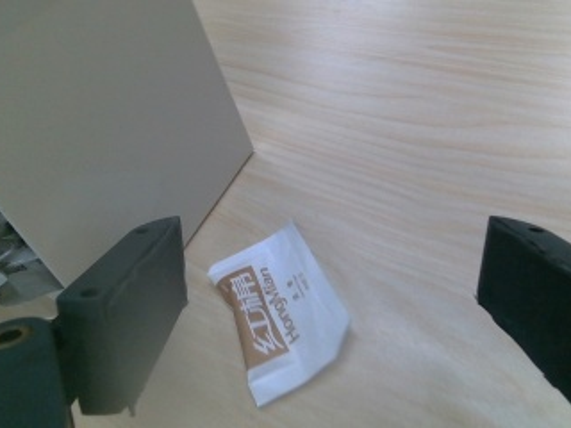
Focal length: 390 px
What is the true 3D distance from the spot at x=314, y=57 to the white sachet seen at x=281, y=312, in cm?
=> Looks like 18.3 cm.
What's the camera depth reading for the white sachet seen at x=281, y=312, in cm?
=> Close to 17.4 cm.
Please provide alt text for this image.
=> A small white and brown packet lies on a light wood-grain surface between the dark fingers of a gripper, beside a plain greyish panel.
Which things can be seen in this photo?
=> The photo shows a small printed packet, a pale wood-grain surface, a plain greyish panel and dark gripper fingers.
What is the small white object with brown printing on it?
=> It is a small packet printed with the name HongMian.
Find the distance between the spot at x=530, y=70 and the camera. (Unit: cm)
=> Looks like 22.0 cm.
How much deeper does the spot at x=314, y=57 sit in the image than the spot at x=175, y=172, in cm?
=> By about 8.9 cm.
